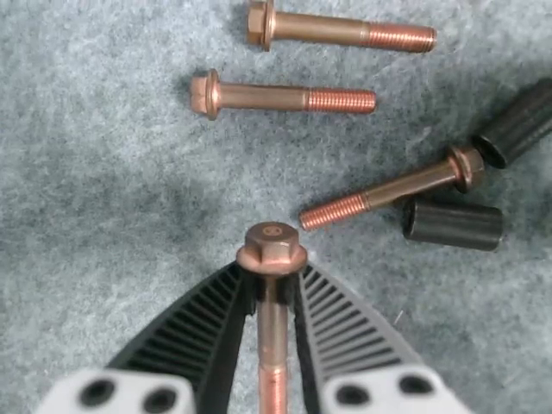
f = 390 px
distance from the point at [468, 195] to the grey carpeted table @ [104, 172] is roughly 6 inches
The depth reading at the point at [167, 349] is 3 inches.
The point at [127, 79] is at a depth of 7 inches.
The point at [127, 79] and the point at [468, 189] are 6 inches apart.
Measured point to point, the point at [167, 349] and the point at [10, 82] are 6 inches apart.
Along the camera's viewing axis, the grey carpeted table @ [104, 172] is 7 inches out.
